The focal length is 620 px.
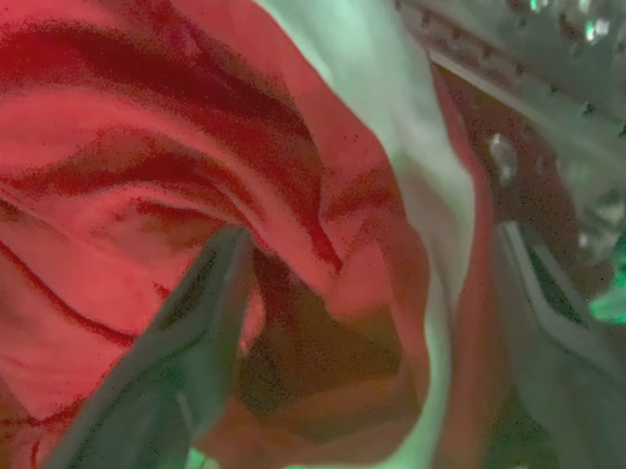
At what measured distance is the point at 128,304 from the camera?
6.40 inches

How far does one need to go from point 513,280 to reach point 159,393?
5.3 centimetres

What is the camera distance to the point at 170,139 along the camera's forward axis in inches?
6.38

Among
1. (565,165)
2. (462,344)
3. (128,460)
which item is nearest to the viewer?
(128,460)

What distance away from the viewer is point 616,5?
14.6 centimetres

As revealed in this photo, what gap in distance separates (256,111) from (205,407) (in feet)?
0.316

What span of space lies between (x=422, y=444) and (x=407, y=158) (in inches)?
2.38

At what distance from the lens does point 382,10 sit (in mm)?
139

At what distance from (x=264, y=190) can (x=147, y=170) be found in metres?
0.030

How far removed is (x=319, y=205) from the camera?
15.9cm

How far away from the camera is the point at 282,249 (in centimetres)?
16.0

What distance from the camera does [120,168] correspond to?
0.534 ft

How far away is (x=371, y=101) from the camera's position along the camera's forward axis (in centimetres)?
14.0

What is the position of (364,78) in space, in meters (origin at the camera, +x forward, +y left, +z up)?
(0.140, -0.012, 0.036)

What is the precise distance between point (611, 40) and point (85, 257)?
0.146 metres

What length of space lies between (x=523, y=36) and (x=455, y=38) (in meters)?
0.021

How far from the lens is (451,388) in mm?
107

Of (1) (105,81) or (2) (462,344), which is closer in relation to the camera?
(2) (462,344)

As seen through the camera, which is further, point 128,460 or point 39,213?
point 39,213

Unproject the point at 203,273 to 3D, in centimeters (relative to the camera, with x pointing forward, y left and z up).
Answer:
(10.5, 1.8, -0.6)

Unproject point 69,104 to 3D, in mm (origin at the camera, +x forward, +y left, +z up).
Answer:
(162, 61, 33)

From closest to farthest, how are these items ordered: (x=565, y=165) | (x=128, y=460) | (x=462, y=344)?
(x=128, y=460), (x=462, y=344), (x=565, y=165)
